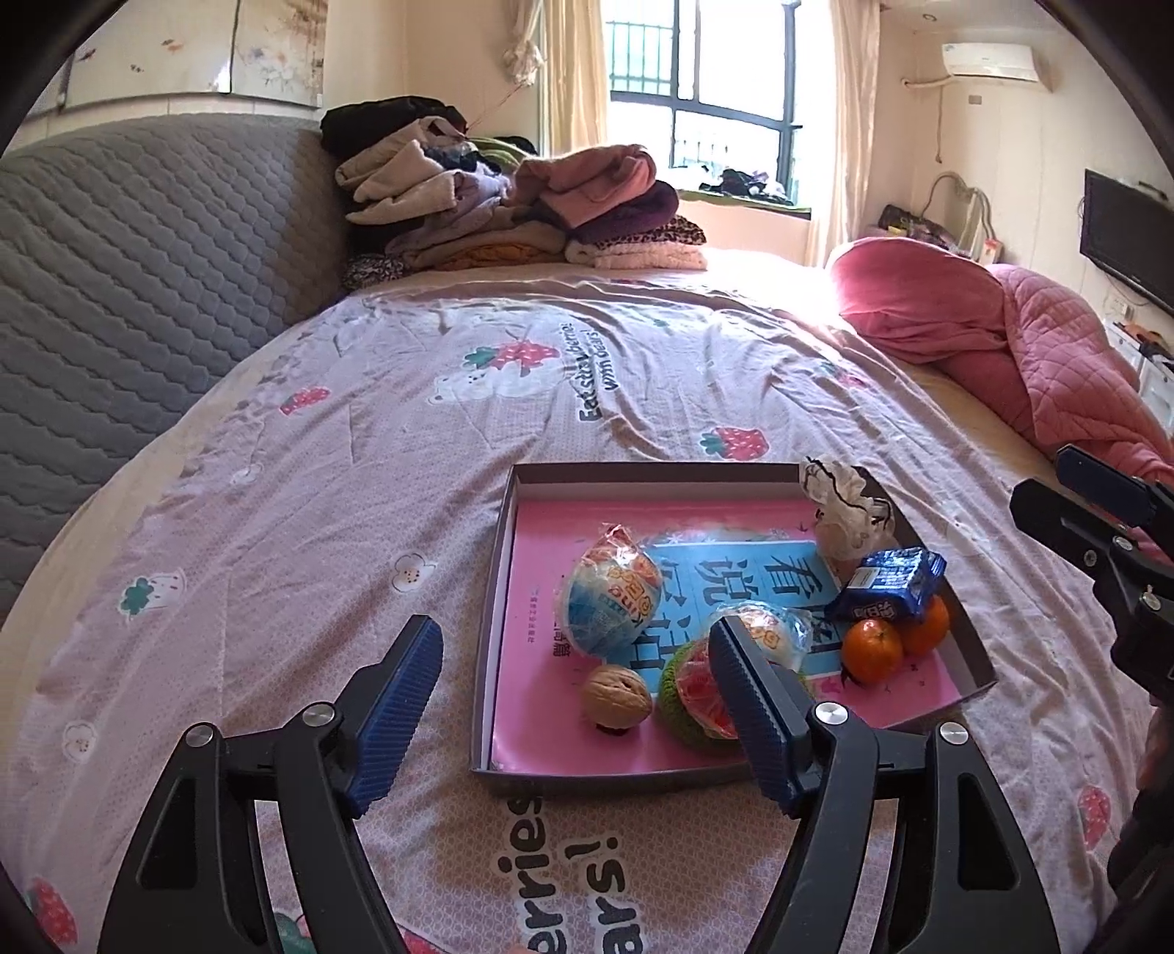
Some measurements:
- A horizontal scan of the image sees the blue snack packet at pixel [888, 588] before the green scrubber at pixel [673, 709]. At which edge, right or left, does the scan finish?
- Left
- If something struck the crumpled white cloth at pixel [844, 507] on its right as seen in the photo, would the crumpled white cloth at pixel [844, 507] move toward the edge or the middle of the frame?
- The middle
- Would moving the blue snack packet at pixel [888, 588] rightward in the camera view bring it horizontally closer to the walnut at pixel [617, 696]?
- No
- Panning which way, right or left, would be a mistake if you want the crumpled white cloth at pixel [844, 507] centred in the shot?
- Left
